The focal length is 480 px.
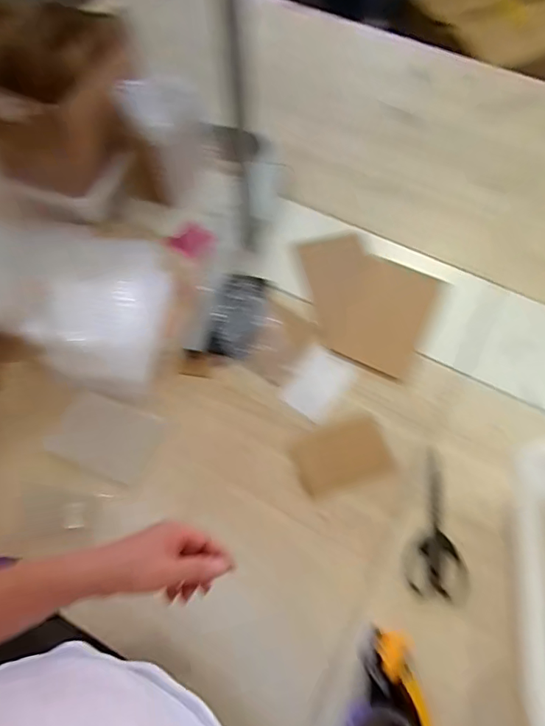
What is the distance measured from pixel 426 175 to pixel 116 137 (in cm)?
62.1

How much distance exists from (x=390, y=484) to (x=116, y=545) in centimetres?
41.1

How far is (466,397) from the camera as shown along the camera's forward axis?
779 mm

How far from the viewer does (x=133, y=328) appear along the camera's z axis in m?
0.767

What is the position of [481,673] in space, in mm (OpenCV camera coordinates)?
(263, 390, 603)

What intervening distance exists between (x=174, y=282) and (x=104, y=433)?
27.7cm

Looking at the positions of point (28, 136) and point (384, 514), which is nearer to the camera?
point (384, 514)

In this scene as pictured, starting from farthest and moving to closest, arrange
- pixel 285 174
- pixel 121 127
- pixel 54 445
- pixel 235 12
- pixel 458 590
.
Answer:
1. pixel 235 12
2. pixel 285 174
3. pixel 121 127
4. pixel 54 445
5. pixel 458 590

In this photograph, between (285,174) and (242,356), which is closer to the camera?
(242,356)

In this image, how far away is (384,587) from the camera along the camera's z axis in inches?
25.97

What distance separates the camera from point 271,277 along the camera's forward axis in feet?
2.876

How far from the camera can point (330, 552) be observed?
68.7 cm

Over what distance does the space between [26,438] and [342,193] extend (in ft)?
2.469

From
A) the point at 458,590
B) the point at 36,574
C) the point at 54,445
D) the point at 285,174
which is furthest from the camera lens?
the point at 285,174

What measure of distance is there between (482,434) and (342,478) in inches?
8.99

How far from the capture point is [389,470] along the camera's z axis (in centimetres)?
73.5

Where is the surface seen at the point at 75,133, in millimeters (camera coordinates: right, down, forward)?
(-329, -383, 800)

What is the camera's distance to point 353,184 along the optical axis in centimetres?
101.1

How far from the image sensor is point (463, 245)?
1.014m

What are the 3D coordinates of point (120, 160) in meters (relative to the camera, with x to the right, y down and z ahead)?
(-0.279, -0.371, 0.878)

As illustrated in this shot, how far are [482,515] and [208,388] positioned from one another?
458mm

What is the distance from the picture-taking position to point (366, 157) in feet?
3.347
